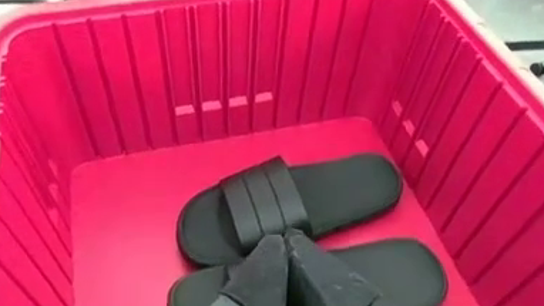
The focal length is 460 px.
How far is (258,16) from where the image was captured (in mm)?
466

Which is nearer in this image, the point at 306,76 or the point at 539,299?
the point at 539,299

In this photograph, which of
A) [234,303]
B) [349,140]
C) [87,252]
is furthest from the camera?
[349,140]

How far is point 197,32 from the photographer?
0.458m

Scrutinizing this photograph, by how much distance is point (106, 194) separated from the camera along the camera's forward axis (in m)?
0.507

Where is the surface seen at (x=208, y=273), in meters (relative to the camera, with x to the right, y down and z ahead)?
(-0.059, 0.112, 0.418)

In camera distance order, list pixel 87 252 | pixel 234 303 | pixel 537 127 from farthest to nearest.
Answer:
pixel 87 252
pixel 537 127
pixel 234 303

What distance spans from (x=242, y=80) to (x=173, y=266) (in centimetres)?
21.9

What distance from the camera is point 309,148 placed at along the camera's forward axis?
0.580 metres

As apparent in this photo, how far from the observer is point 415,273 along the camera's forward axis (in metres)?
0.440

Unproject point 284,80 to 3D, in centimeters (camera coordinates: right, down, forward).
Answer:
(1.2, -8.4, 54.0)

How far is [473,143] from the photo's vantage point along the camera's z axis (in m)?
0.431

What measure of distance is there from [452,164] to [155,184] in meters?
0.317

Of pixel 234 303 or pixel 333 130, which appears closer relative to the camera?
pixel 234 303

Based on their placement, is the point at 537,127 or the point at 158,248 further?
the point at 158,248

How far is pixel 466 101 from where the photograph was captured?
17.11 inches

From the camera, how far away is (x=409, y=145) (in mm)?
530

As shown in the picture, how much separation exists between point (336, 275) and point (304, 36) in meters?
0.446

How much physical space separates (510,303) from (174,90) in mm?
385

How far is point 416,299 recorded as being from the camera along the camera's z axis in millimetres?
421

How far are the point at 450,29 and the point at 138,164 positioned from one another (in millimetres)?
361

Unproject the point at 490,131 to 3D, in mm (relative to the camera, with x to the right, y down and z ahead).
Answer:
(185, -18, 406)

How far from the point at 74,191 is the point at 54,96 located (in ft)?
0.394
